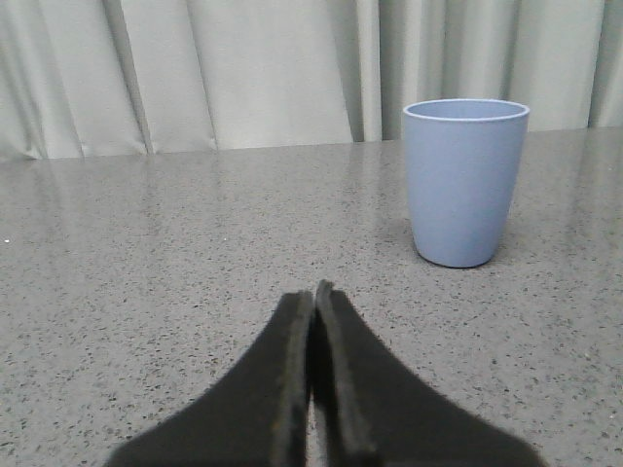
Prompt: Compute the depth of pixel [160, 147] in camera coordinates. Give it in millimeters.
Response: Approximately 671 mm.

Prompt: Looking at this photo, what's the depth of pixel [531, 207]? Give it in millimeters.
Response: It's 430 mm away.

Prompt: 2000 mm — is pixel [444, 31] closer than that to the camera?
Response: Yes.

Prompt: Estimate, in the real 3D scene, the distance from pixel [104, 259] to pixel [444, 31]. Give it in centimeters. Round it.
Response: 55 cm or so.

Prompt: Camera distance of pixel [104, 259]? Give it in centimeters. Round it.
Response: The camera is 37 cm from pixel [104, 259].

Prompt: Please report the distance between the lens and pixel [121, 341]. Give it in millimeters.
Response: Maybe 268 mm.

